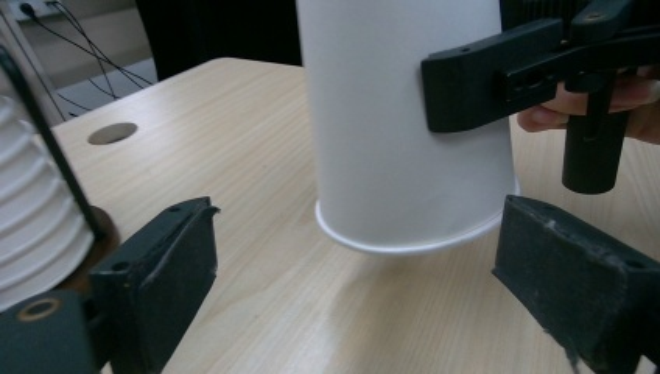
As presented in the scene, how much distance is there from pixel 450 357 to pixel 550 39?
0.14 metres

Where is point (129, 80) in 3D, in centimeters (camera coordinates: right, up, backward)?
(-96.6, 51.6, -161.7)

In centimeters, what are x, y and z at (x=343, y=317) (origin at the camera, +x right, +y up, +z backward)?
(0.7, -6.8, -17.8)

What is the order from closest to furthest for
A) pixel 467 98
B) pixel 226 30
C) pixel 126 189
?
pixel 467 98, pixel 126 189, pixel 226 30

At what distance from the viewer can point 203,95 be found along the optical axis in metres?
0.42

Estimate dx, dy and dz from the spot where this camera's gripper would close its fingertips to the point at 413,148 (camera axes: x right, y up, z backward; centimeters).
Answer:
(1.9, 2.1, -0.2)

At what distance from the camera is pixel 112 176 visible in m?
0.29

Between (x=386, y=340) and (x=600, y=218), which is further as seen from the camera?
(x=600, y=218)

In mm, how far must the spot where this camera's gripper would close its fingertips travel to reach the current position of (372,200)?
15

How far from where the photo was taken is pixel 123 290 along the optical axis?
60mm

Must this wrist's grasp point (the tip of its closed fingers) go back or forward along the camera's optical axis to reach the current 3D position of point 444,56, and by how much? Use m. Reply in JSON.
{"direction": "back", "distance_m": 0.018}

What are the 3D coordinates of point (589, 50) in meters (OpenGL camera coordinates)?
(0.073, 0.038, -0.094)

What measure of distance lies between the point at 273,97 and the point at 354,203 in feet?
1.01

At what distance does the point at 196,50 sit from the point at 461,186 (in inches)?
53.60

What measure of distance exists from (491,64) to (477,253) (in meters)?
0.14

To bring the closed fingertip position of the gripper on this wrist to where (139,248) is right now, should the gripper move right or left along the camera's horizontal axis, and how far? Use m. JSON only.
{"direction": "left", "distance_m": 0.049}

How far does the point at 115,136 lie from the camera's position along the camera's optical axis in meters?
0.35

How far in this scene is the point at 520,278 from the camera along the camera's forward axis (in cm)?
8.6

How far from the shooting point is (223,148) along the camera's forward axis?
31.8 cm

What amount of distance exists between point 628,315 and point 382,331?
123mm

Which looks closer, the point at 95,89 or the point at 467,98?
the point at 467,98

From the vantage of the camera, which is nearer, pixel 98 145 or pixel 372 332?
pixel 372 332

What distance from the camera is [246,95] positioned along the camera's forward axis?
1.365ft

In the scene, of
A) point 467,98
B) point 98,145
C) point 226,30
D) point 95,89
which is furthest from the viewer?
point 95,89

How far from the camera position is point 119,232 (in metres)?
0.23

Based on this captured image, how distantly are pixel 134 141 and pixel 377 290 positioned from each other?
29.0 centimetres

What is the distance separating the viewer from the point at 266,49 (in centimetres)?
110.3
